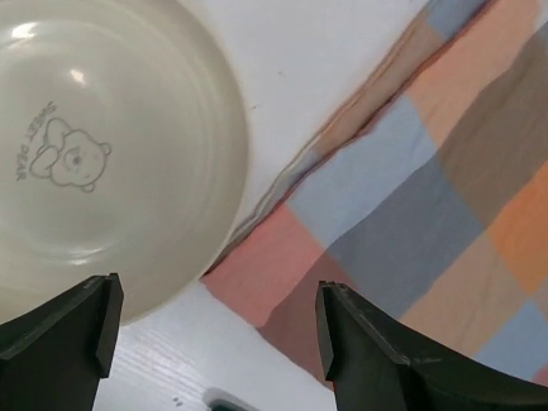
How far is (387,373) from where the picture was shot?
0.09 meters

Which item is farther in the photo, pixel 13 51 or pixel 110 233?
pixel 110 233

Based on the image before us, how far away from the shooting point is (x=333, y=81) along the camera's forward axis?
1.026 ft

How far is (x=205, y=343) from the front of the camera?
13.27 inches

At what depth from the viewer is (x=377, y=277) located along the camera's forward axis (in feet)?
1.23

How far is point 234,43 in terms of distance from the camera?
11.03 inches

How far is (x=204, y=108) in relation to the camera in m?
0.28

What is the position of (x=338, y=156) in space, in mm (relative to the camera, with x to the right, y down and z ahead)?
(40, -30, 316)

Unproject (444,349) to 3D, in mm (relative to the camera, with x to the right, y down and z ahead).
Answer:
(32, 27, 95)

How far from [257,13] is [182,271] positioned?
15.4 centimetres

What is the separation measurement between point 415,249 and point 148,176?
20.8cm

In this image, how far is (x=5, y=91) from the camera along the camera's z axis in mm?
241

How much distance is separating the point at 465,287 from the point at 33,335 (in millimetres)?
381

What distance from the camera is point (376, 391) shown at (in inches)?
3.72

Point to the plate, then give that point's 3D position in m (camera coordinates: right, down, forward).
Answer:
(41, 129), at (-0.121, -0.040, 0.253)

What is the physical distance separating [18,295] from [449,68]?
293mm

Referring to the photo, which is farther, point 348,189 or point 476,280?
point 476,280

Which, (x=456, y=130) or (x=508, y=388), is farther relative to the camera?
(x=456, y=130)
